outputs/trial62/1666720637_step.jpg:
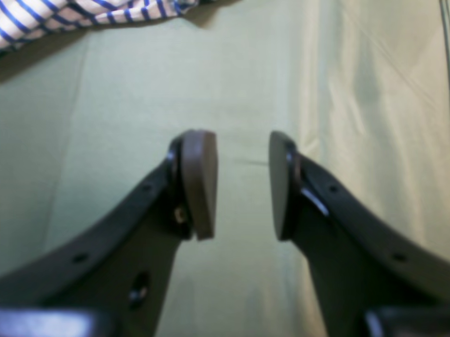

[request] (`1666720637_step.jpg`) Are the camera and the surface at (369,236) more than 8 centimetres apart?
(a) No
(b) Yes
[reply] (a)
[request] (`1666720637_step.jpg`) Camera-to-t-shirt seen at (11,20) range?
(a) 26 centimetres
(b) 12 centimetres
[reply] (a)
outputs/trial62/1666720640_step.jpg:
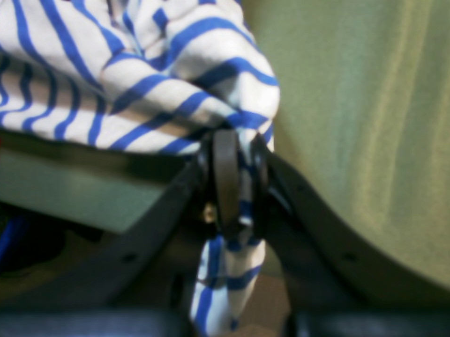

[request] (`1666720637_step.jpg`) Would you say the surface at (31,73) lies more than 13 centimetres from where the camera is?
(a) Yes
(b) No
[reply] (a)
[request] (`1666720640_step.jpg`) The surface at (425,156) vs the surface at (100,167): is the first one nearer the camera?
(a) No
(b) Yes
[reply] (b)
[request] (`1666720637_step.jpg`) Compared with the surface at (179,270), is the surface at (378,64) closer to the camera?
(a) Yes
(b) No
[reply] (b)
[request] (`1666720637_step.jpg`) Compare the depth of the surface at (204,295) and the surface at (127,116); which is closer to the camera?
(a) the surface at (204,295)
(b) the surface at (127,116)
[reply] (a)
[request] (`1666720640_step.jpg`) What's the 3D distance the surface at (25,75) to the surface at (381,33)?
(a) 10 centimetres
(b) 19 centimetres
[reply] (b)
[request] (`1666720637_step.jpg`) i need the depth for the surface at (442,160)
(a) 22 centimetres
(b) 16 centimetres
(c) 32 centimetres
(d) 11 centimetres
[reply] (a)
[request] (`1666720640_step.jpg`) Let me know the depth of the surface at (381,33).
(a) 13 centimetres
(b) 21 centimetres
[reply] (a)
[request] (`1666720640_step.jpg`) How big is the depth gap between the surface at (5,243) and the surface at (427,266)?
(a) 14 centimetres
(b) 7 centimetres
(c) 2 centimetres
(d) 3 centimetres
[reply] (b)
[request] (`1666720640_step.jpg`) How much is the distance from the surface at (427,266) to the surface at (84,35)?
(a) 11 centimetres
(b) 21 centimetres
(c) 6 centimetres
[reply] (b)
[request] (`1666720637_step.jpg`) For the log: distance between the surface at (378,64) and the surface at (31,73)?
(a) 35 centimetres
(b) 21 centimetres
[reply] (a)
